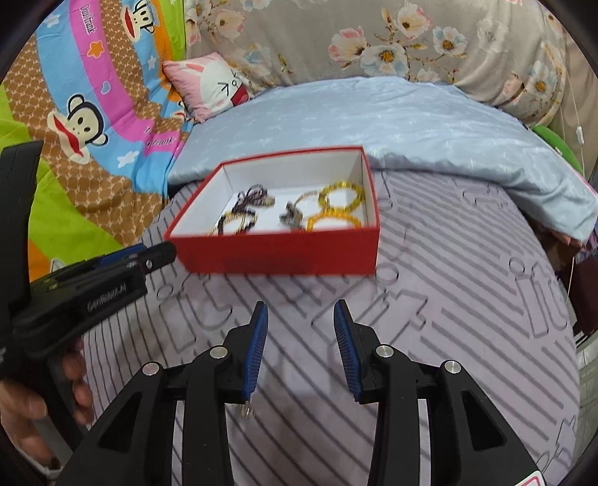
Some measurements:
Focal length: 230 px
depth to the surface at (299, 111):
0.59 m
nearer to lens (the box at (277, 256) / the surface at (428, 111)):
The box at (277, 256)
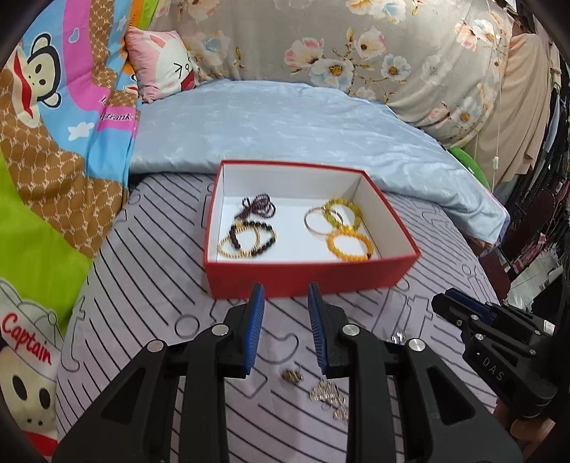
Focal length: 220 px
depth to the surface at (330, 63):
0.82 m
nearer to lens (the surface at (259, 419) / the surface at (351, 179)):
The surface at (259, 419)
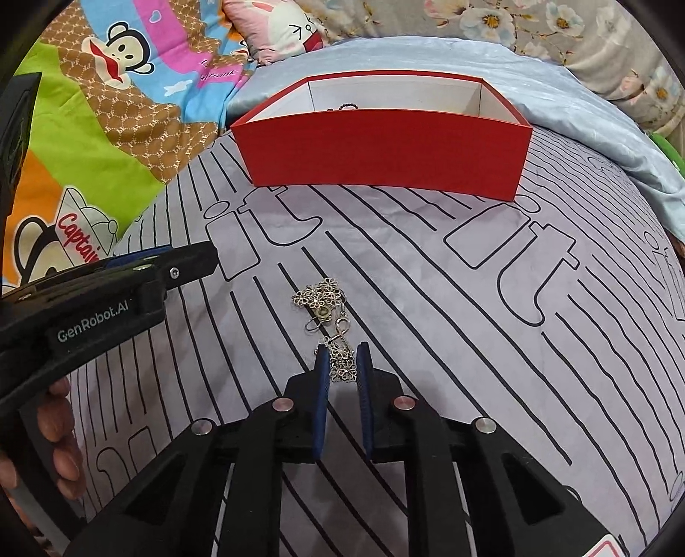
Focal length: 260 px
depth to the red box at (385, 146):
0.16 m
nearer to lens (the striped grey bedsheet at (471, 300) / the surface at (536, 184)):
The striped grey bedsheet at (471, 300)
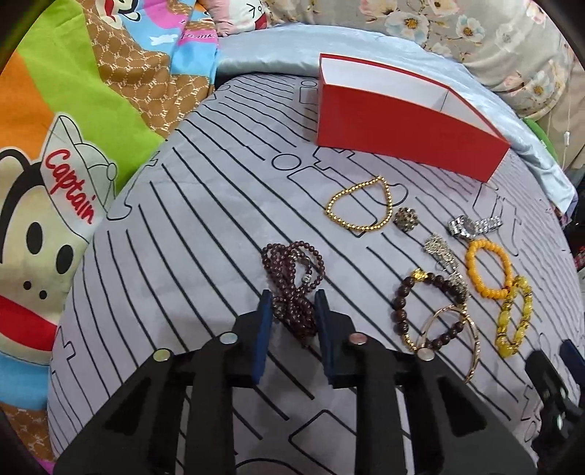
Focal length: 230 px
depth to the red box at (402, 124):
0.17 m
